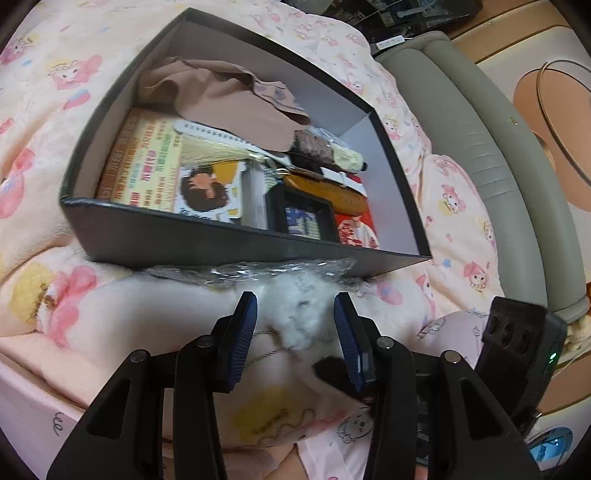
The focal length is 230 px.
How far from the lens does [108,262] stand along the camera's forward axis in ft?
0.36

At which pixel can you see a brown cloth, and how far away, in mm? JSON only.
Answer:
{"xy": [227, 103], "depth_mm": 189}

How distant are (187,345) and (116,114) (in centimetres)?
13.0

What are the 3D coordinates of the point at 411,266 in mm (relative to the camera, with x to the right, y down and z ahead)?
(175, 41, 319)

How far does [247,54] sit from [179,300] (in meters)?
0.26

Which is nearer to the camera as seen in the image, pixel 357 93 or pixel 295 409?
pixel 295 409

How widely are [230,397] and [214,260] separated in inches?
3.11

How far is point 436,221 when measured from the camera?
0.43m

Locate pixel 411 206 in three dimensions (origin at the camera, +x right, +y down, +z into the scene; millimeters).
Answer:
(140, -40, 254)

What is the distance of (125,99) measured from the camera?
0.10 metres

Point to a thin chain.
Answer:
(264, 356)

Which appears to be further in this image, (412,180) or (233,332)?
(412,180)

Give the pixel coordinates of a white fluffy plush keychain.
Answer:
(301, 314)

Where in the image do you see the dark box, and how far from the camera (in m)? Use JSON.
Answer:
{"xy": [205, 242], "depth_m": 0.099}

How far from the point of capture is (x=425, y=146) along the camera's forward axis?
66.6 centimetres

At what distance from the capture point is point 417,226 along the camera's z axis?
0.24 m

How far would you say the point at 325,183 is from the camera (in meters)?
0.25

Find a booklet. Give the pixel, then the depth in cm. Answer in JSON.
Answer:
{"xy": [144, 159], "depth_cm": 12.8}

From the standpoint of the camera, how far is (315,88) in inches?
10.14

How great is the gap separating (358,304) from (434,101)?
1.05 metres

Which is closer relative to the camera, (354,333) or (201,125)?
(354,333)

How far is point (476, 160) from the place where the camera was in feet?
2.13
